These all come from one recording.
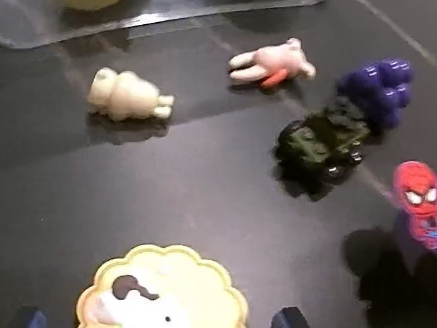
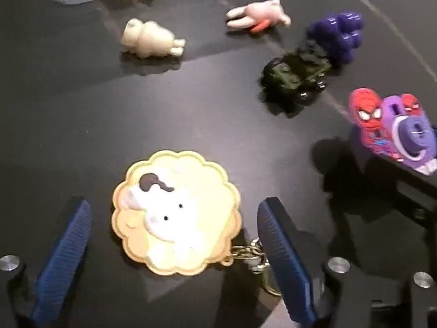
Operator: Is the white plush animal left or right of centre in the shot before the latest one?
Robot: left
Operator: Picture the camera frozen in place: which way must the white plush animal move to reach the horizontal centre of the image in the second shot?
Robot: right
